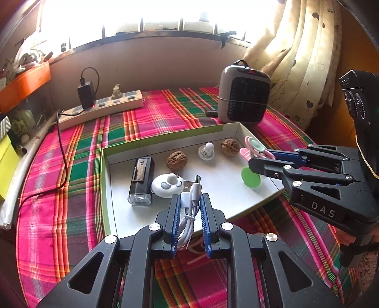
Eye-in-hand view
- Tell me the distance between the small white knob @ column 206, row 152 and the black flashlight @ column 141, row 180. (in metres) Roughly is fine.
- About 0.10 metres.
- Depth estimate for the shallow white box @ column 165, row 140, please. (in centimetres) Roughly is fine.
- About 22 centimetres.
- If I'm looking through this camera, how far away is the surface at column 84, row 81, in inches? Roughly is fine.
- About 11 inches.
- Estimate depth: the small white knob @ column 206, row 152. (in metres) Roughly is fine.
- About 0.22 metres.
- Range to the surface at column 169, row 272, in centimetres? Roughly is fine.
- About 12 centimetres.
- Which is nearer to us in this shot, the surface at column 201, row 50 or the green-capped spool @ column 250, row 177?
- The green-capped spool @ column 250, row 177.
